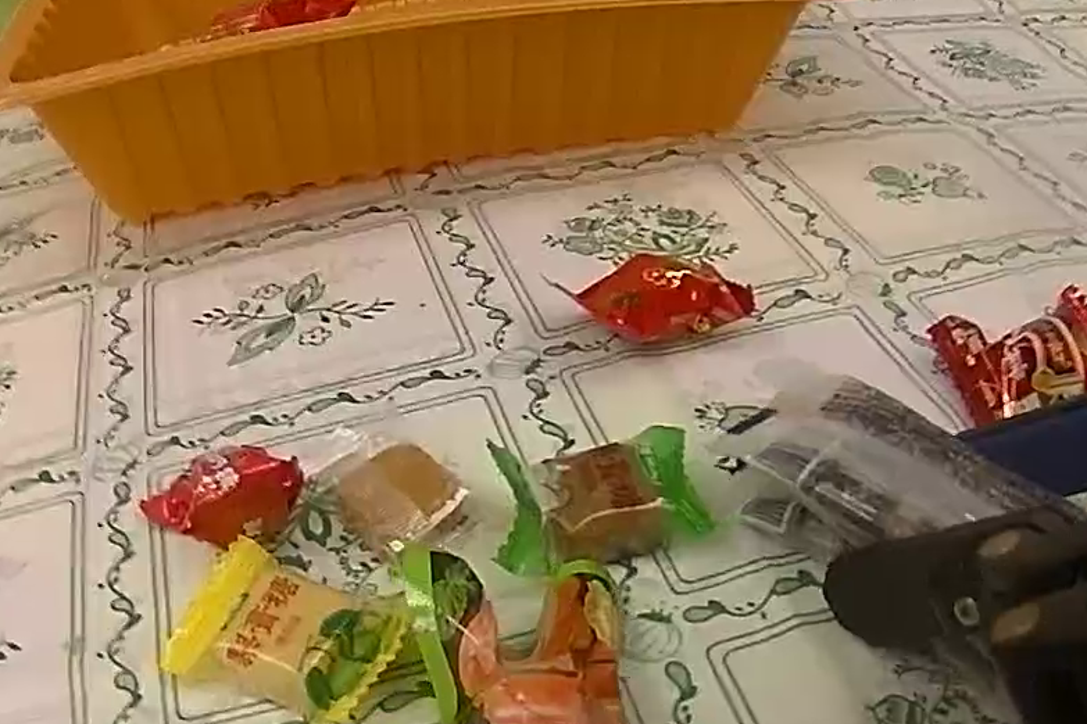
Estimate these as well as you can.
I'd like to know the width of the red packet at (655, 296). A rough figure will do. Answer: 2 cm
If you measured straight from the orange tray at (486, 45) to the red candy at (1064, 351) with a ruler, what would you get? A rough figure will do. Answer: 18 cm
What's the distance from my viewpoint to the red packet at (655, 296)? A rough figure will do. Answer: 24 cm
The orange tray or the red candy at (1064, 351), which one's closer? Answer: The red candy
